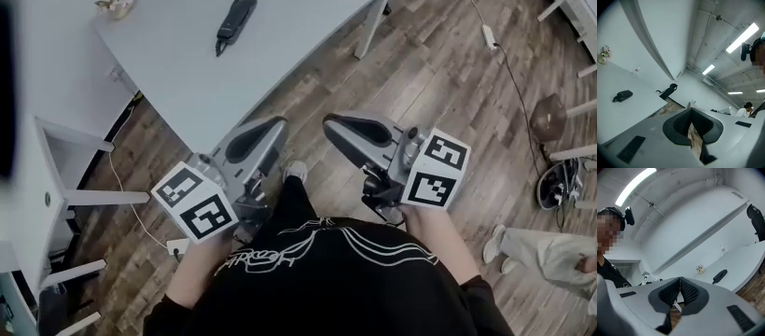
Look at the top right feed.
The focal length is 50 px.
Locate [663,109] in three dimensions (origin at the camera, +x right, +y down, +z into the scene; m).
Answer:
(-0.787, 1.094, 2.021)

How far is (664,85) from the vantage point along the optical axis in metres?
2.938

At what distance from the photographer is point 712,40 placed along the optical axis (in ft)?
4.380

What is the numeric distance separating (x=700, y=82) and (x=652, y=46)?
4.083 m

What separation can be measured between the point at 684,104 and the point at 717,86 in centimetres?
311.7

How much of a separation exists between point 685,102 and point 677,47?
3649 millimetres

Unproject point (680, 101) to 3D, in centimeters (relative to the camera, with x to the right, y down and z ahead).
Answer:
(-6.0, 136.6, 384.3)

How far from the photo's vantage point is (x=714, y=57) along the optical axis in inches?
75.87

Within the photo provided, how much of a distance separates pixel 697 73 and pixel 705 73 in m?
1.421

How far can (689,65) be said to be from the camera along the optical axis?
3.768 metres

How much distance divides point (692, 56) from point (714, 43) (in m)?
1.408

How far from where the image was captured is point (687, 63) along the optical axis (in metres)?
3.648

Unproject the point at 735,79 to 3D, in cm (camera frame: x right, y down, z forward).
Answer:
(348.2, -27.9, 210.6)

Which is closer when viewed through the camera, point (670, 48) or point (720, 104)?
point (670, 48)

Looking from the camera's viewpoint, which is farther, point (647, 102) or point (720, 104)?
point (720, 104)

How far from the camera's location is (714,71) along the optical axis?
2.875 meters

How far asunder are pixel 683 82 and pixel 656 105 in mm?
3669

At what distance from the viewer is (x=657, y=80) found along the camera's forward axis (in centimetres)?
198.4

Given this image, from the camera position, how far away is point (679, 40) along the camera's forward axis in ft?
4.045

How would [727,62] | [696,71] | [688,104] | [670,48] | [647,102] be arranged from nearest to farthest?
[647,102] → [670,48] → [727,62] → [688,104] → [696,71]

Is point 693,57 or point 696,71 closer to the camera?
point 693,57

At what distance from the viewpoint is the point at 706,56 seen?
2.233 meters

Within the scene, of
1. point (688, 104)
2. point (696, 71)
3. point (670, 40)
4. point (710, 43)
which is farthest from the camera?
point (696, 71)
